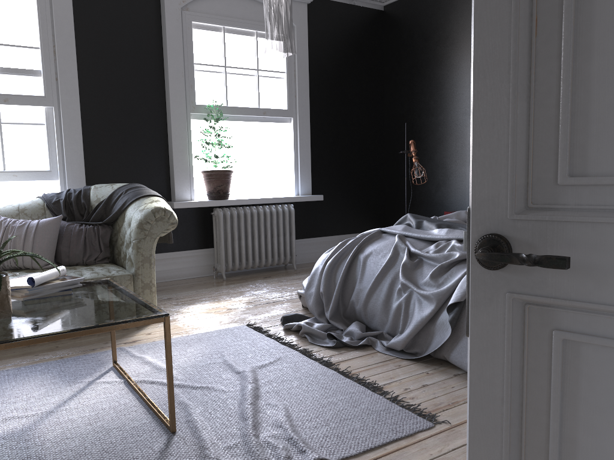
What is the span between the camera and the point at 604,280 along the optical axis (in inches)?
39.4

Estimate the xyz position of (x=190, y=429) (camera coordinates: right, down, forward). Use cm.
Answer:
(-54, 88, 246)

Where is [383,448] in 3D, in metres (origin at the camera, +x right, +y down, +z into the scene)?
(0.33, 0.89, 2.26)

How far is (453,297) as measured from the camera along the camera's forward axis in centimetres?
312

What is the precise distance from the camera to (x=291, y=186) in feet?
22.7

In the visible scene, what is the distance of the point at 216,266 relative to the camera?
617 cm

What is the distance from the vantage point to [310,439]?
2.34 metres

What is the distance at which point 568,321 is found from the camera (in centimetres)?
107

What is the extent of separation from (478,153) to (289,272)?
5.38 meters

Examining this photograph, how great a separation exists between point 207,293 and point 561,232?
4636mm

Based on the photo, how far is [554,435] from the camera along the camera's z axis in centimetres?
110

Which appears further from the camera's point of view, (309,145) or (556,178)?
(309,145)

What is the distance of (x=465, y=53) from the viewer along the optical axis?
21.1 ft

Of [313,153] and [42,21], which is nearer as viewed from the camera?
[42,21]

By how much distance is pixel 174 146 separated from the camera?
19.4ft

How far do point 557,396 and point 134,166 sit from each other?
542 cm

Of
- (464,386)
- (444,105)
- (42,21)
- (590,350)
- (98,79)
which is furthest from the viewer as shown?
(444,105)

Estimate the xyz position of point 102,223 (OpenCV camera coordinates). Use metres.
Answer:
(-1.80, -0.15, 4.69)

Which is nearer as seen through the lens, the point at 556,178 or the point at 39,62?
the point at 556,178

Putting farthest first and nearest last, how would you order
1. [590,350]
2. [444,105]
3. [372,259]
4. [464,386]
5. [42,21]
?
[444,105]
[42,21]
[372,259]
[464,386]
[590,350]

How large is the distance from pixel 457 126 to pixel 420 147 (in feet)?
2.23

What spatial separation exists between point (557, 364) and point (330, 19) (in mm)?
6764

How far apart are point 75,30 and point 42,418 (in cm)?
422
